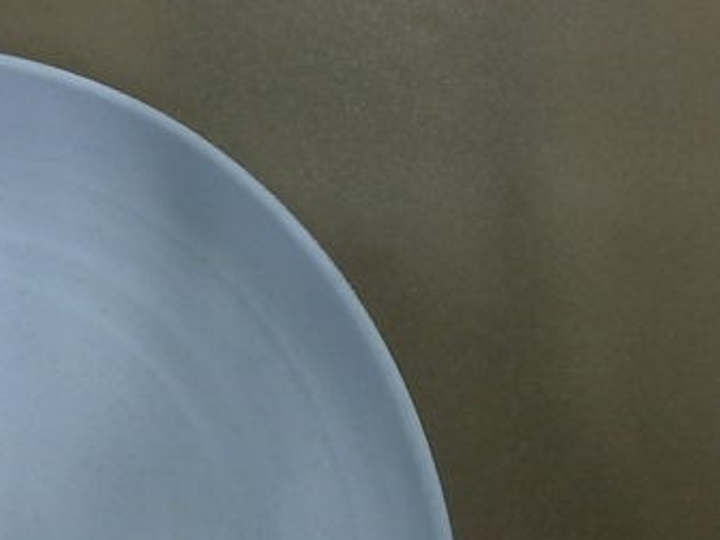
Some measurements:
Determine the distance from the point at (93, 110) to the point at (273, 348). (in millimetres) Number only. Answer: 59
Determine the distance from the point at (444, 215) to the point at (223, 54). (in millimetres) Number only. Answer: 63
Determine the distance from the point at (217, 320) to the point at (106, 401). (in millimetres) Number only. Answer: 29
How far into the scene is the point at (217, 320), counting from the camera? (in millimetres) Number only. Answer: 200
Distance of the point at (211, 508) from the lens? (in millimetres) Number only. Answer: 198
